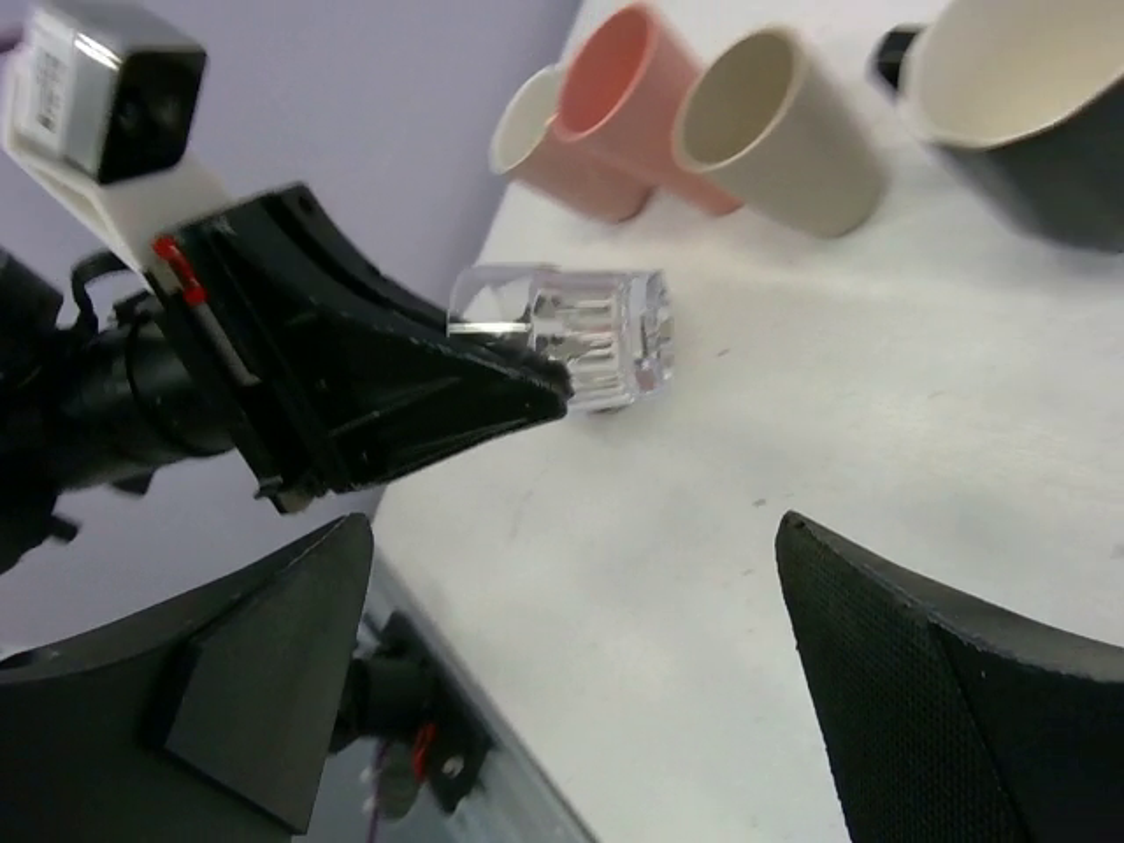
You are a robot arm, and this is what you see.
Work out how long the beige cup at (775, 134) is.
Approximately 118 mm.
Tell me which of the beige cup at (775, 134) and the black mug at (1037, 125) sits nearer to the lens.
The black mug.
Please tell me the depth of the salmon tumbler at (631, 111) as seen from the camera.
Approximately 385 mm.
